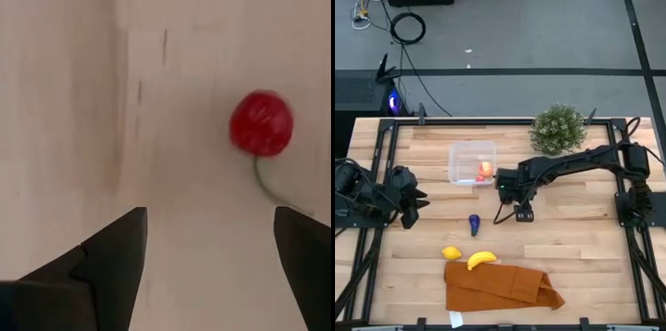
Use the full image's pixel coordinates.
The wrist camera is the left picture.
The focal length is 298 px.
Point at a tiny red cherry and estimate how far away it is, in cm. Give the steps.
Location: (260, 123)
Opposite edges: (233, 144), (284, 147)
Apparent span = sqrt((284 - 233)^2 + (147 - 144)^2) = 51 px
Real span ≈ 2.0 cm
Depth = focal length * real span / apparent span = 298 * 2.0 / 51 = 11.7 cm
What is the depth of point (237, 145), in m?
0.122
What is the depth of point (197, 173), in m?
0.138
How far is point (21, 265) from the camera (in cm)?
15.2
